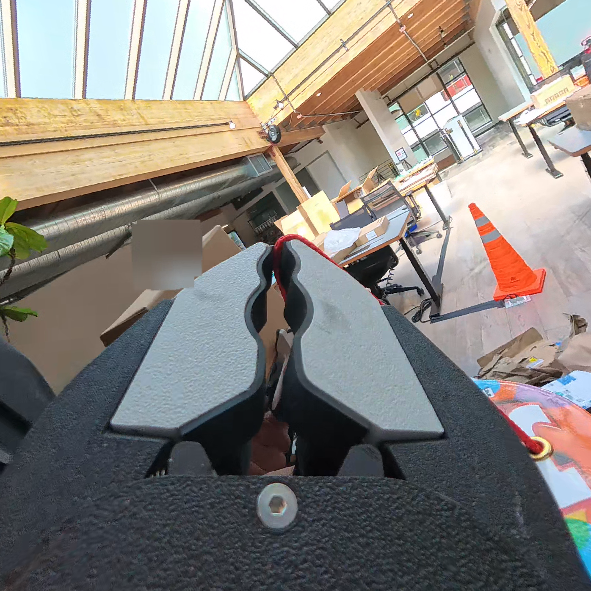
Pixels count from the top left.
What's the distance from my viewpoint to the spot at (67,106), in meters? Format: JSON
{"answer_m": 3.900}
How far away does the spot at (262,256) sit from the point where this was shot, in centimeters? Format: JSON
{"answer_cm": 11.4}
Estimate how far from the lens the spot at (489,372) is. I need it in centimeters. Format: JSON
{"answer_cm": 186.4}
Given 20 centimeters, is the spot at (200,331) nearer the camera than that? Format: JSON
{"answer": true}
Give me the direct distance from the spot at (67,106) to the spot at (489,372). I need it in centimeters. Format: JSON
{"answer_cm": 515.0}
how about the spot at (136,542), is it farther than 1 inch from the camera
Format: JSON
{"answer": true}
